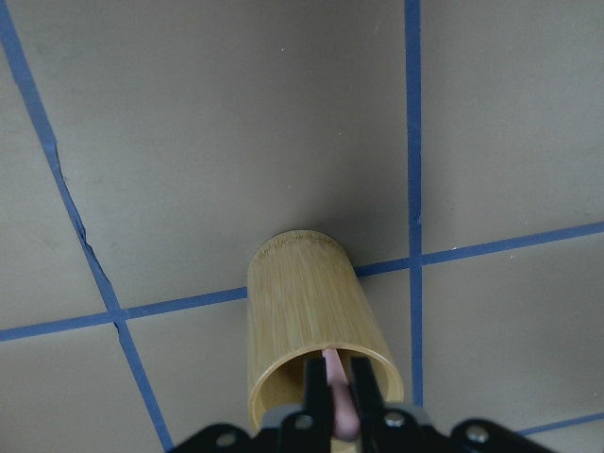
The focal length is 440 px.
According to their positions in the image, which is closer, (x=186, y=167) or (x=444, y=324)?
(x=186, y=167)

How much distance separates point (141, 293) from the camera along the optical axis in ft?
1.09

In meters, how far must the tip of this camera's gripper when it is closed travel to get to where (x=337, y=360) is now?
0.01

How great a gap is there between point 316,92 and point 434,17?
0.281 ft

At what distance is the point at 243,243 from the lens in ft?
1.06

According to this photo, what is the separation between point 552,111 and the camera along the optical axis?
307 mm

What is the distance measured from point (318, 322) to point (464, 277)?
196mm

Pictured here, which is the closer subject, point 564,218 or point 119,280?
point 119,280

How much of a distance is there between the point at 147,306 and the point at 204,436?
0.25 meters

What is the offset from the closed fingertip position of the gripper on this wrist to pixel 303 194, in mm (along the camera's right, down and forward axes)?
(-14, -81, 153)

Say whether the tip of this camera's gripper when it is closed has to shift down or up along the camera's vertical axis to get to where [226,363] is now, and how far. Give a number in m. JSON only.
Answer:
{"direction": "down", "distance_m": 0.060}

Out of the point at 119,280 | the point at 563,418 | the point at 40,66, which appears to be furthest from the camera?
the point at 563,418

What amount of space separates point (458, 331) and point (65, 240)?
1.068 feet

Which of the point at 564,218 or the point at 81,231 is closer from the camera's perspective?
the point at 81,231

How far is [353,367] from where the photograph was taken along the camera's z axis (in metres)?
0.15

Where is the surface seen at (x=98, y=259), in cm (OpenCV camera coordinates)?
(-15.2, 2.6, 31.6)

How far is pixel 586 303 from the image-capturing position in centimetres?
39.0

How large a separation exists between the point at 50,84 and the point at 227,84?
10.6 cm

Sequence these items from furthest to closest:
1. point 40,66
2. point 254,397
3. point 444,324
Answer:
1. point 444,324
2. point 40,66
3. point 254,397

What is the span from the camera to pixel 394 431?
0.354 ft

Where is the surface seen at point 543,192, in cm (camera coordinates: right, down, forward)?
(18.1, -2.4, 33.5)

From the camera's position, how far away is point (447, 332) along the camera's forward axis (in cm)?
38.5

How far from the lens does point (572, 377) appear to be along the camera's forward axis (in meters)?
0.43

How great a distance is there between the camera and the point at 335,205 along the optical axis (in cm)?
31.9

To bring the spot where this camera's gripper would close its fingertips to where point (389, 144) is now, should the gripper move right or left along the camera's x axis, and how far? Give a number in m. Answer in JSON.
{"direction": "right", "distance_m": 0.046}

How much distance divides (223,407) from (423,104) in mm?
307

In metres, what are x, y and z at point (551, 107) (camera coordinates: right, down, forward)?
(0.172, -0.082, 0.306)
